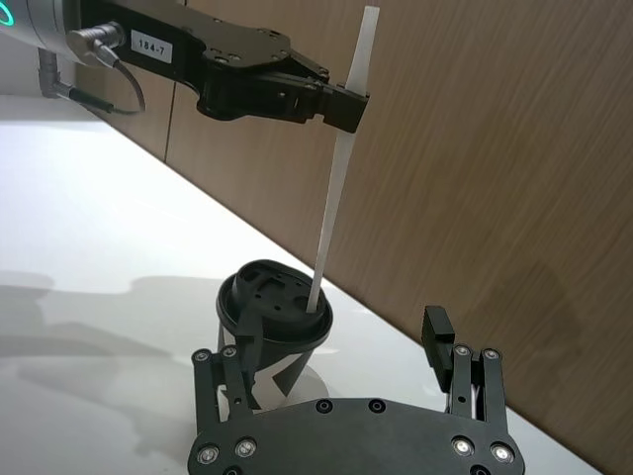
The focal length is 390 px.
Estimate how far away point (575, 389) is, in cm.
37.3
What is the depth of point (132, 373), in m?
0.32
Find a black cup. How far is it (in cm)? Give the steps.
Location: (262, 299)
Edges: (217, 299), (307, 360)
Span in pixels = √((307 − 217)² + (360 − 299)²) = 109 px
Real span ≈ 8.1 cm
Depth = focal length × real span ÷ span in pixels = 390 × 8.1 ÷ 109 = 29.0 cm
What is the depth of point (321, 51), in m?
0.46
